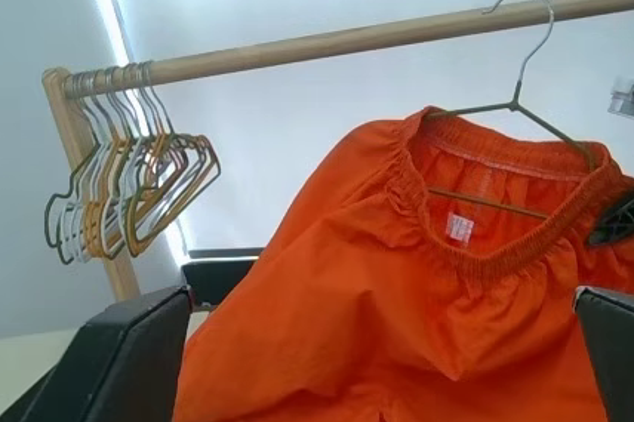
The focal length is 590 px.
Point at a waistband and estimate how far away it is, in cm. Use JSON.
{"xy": [554, 157], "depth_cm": 48.0}
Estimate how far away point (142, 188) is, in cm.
71.8
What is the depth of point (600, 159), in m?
0.462
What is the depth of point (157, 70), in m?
0.712
